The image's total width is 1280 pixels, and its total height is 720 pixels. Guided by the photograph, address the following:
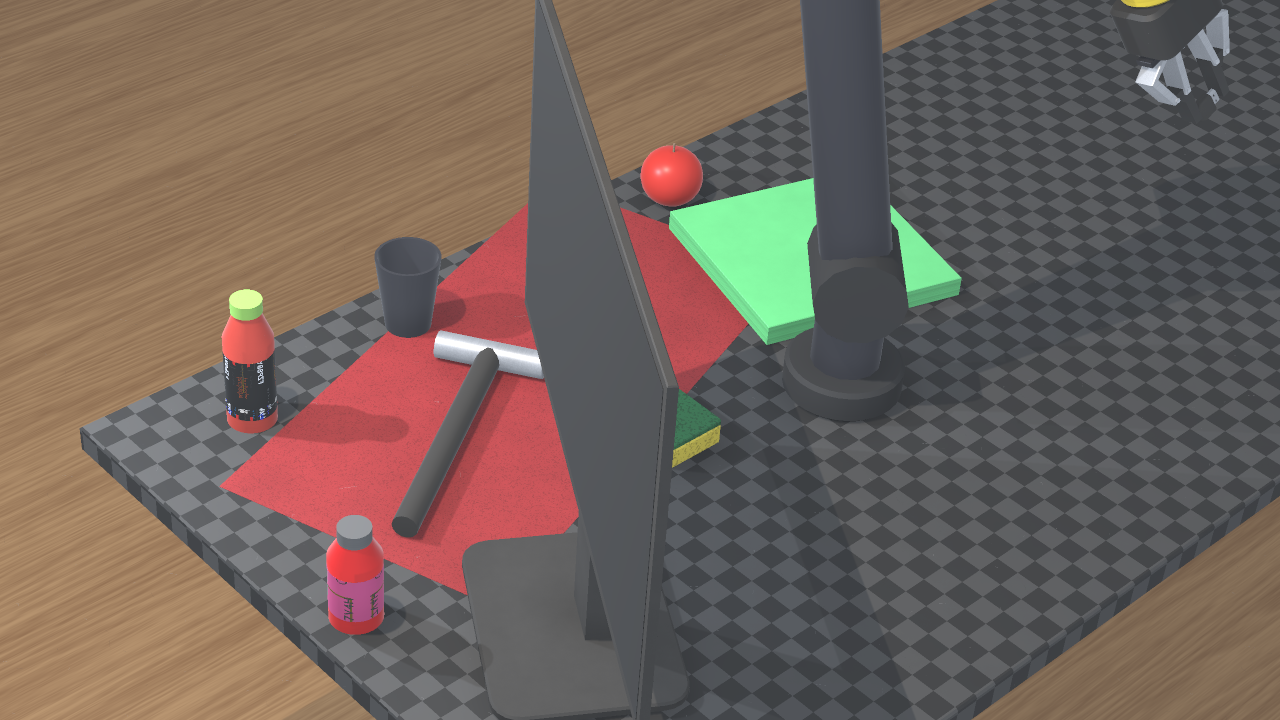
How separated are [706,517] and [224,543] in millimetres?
436

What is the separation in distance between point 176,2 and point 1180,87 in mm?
2390

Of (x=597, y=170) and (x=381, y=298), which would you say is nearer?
(x=597, y=170)

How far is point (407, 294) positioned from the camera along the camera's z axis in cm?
230.6

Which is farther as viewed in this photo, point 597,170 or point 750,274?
point 750,274

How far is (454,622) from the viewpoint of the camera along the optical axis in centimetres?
203.8

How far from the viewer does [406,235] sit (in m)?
3.569

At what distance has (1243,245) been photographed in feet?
8.406

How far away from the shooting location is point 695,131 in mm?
3845

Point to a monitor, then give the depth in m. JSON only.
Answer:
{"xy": [602, 442], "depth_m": 1.794}

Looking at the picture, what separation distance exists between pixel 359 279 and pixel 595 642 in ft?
5.086

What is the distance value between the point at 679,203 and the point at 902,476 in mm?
466

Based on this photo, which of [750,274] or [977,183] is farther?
[977,183]

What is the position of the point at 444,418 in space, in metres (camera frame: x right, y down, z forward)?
(-0.184, 0.055, 2.223)

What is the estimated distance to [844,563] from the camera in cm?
212.5

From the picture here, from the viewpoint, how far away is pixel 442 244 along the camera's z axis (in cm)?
355.6

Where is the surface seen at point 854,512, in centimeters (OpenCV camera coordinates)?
(19.9, 14.1, 218.1)

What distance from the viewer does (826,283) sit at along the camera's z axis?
2.190 metres
